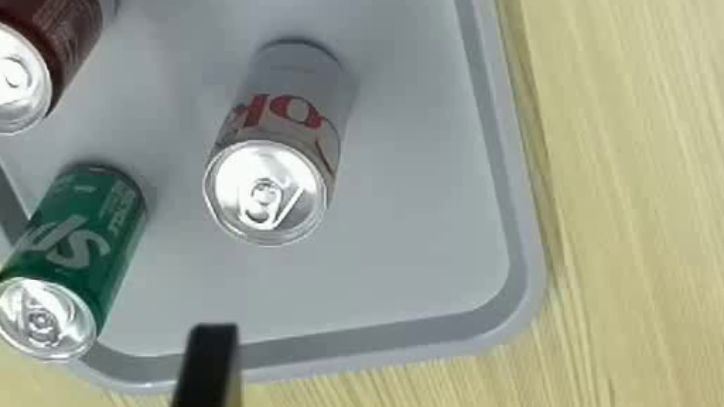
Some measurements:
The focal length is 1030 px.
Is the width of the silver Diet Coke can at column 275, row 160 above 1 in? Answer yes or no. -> yes
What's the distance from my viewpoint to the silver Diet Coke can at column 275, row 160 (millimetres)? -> 438 mm
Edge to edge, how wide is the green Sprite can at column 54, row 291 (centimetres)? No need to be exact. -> 5 cm
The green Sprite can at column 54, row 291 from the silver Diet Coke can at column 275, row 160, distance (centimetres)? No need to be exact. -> 13 cm
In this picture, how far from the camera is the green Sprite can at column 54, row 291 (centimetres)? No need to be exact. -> 49 cm
